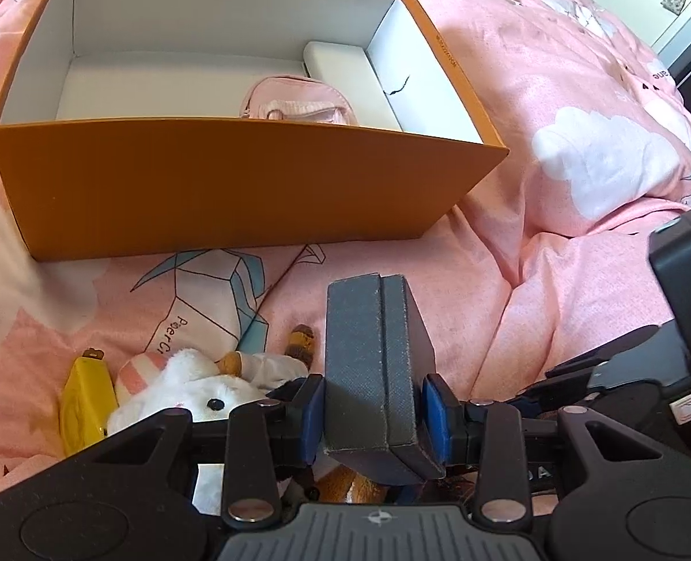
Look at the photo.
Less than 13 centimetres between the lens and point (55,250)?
no
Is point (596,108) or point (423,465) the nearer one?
point (423,465)
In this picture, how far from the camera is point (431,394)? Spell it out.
thirteen centimetres
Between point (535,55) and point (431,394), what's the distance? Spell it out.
thirty-seven centimetres
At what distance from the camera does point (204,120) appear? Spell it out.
sixteen centimetres
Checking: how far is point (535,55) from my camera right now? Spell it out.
thirty-five centimetres
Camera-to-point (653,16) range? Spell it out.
one hundred thirty-three centimetres
